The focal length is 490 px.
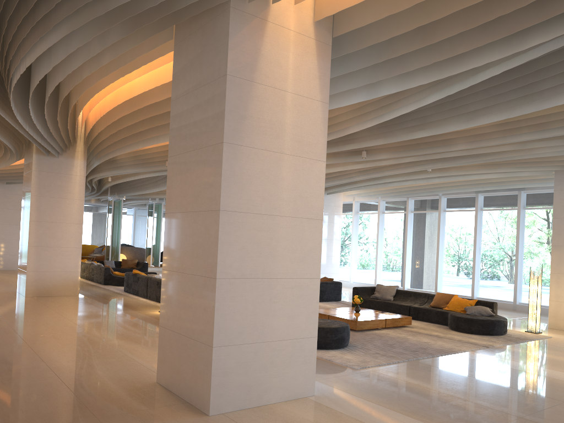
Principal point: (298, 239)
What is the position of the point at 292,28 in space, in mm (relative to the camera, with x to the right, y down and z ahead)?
(-68, -2125, 4924)

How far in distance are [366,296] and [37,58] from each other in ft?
29.3

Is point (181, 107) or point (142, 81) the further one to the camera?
point (142, 81)

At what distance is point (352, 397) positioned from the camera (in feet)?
17.0

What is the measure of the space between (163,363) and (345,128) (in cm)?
495

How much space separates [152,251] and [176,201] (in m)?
20.7

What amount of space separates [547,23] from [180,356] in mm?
4641

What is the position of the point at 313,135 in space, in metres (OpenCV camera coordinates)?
(0.15, -1.10, 5.12)

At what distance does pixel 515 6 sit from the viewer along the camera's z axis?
4.12m

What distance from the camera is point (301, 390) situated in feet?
16.7

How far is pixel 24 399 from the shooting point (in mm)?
4637

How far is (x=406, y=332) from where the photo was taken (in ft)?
31.0

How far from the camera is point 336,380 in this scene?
5.83 meters

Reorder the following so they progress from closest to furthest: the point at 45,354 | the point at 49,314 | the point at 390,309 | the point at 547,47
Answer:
the point at 547,47 < the point at 45,354 < the point at 49,314 < the point at 390,309

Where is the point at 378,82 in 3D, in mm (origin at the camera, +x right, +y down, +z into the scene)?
(1001, -1969, 6134)

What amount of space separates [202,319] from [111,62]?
418 centimetres

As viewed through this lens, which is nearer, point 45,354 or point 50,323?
point 45,354

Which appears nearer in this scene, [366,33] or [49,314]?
[366,33]

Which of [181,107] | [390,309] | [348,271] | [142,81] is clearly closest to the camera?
[181,107]

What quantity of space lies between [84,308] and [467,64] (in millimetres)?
9134

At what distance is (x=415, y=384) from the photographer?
583 cm

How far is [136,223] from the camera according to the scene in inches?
1222

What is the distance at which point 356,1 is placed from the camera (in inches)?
183
